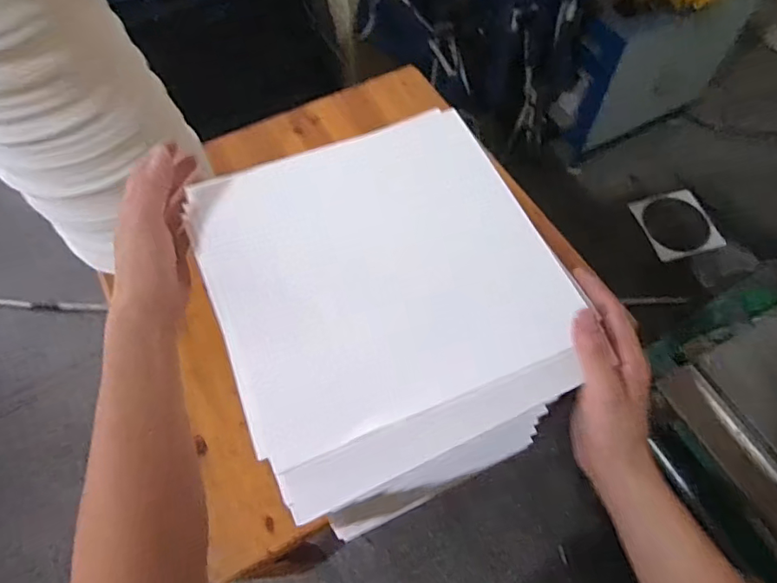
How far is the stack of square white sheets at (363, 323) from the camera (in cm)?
42.6
